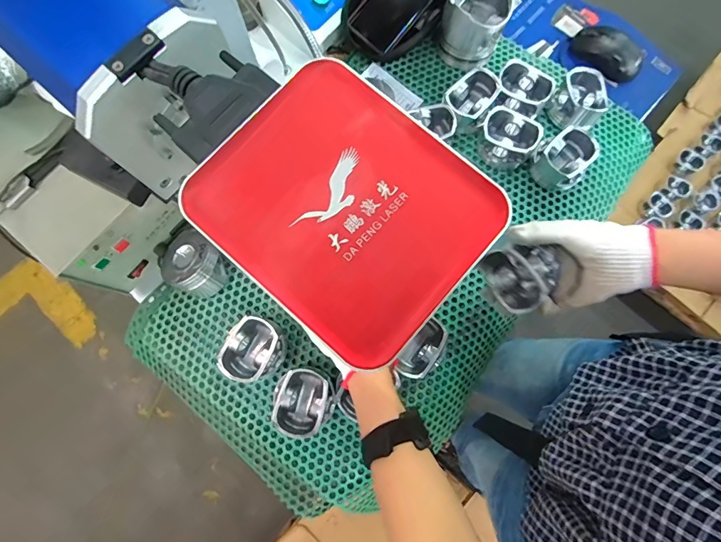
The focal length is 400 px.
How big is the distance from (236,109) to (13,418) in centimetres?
139.4

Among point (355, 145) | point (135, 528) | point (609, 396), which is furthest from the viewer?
point (135, 528)

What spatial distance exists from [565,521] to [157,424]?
1260 millimetres

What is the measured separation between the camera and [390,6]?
2.454 ft

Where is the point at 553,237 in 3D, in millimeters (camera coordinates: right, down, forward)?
(187, -32, 390)

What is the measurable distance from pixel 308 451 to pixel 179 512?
0.952 m

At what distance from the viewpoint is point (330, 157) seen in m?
0.180

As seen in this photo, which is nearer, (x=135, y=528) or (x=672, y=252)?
(x=672, y=252)

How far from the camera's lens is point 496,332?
1.794ft

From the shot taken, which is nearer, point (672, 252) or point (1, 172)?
point (672, 252)

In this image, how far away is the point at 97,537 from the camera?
3.540ft

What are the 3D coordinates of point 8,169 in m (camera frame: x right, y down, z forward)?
(-0.387, -0.112, 0.442)

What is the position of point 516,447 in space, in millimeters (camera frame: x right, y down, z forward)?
(177, 201, 458)

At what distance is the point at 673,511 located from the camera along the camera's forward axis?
19.6 centimetres

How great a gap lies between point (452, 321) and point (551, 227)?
18.7 cm

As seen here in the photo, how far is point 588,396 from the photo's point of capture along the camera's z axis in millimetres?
313

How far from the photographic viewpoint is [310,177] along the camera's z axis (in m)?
0.179

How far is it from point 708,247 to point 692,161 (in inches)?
43.73

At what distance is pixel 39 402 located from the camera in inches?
46.32

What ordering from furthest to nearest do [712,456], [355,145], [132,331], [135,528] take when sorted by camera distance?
[135,528] → [132,331] → [712,456] → [355,145]

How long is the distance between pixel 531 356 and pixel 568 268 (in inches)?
10.91

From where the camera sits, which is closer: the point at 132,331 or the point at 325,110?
the point at 325,110

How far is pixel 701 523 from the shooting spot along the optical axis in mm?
185
